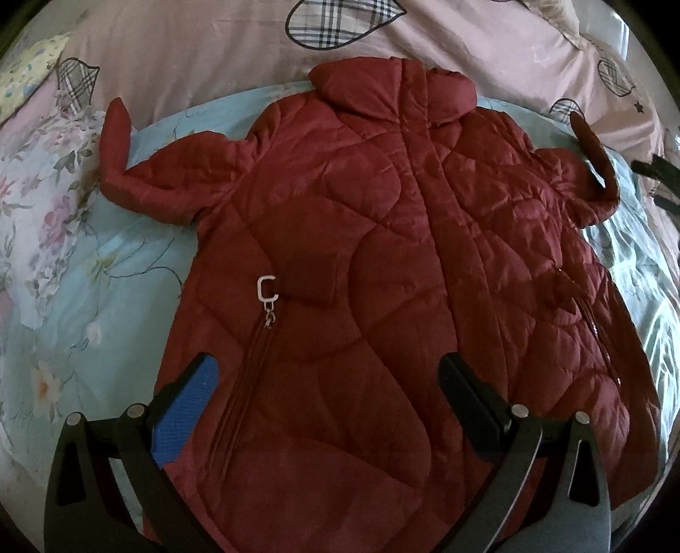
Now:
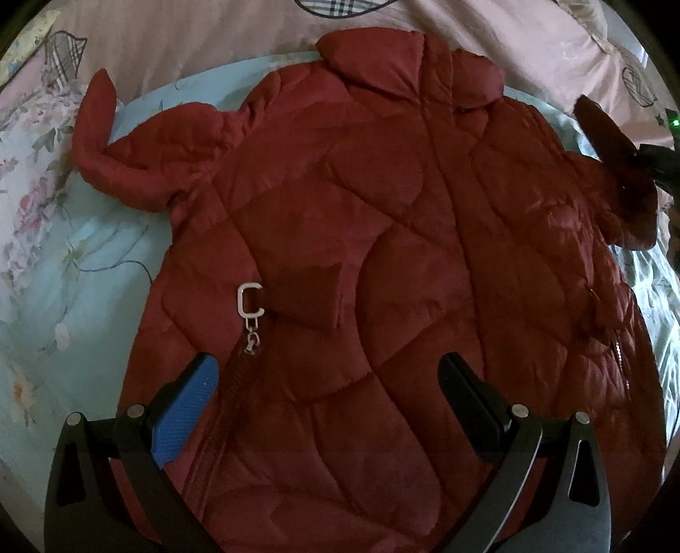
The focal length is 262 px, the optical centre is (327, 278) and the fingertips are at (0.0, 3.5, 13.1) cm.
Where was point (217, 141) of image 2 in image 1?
[232, 166]
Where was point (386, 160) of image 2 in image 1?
[370, 174]
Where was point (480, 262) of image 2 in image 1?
[450, 250]
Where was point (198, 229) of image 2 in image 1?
[221, 238]
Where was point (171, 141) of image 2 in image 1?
[192, 166]
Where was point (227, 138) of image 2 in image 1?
[240, 163]
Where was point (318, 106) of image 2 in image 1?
[314, 132]
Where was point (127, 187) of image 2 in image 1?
[154, 205]
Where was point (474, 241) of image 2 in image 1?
[445, 234]
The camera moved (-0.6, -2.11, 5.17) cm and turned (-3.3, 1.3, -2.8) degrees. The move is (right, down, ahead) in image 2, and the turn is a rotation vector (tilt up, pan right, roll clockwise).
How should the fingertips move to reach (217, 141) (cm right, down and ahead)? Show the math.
In image 1: (232, 166)
Lens distortion: too large to triangulate
Estimated depth ≈ 20.1 cm
Right of the camera ≈ -10.0 cm
Down from the camera ≈ -12.4 cm
From the fingertips = (right, down, depth) - fingertips = (-10.0, -12.4, 20.1) - (0.0, 3.5, 13.1) = (-10.0, -15.9, 7.0) cm
If I closed now, would that point be between the fingertips? no
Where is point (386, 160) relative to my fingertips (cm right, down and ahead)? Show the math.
In image 1: (370, 174)
Lens distortion: too large to triangulate
Estimated depth ≈ 20.8 cm
Right of the camera ≈ 5.1 cm
Down from the camera ≈ -10.3 cm
From the fingertips = (right, down, depth) - fingertips = (5.1, -10.3, 20.8) - (0.0, 3.5, 13.1) = (5.1, -13.8, 7.7) cm
If I closed now, would that point be between the fingertips? no
